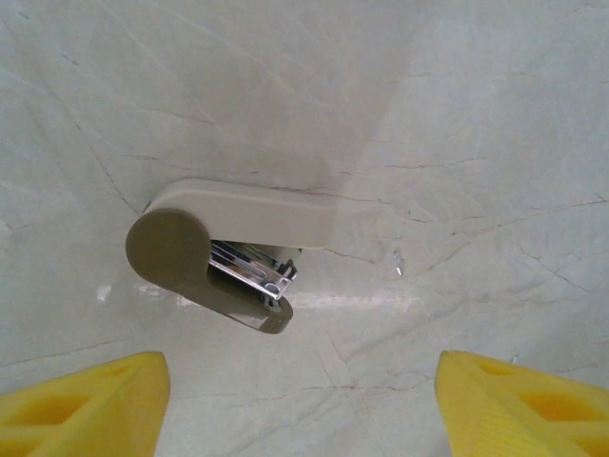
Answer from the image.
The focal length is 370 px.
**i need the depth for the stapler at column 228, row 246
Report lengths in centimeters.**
approximately 13 cm

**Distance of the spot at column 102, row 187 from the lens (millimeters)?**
approximately 132 mm

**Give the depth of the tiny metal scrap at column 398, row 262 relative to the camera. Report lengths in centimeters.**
approximately 16 cm

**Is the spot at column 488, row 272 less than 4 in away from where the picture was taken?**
no

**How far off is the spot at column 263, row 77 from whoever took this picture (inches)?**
approximately 5 in

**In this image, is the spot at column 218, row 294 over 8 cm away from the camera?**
yes

